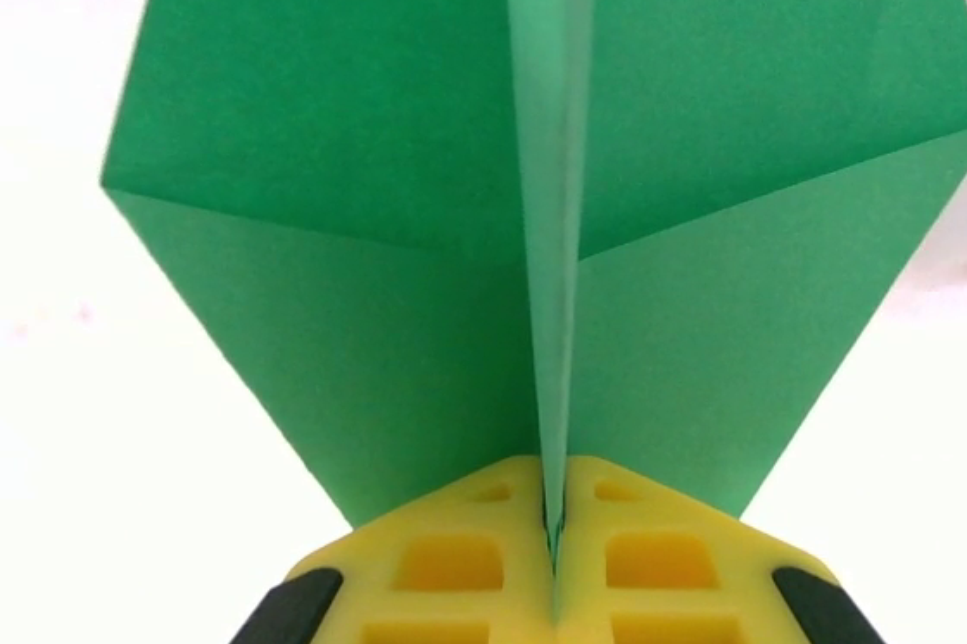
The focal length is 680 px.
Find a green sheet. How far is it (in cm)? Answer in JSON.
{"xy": [515, 125], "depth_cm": 8.1}
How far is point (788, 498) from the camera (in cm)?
13.4
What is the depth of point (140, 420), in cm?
15.1
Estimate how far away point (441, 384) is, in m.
0.088
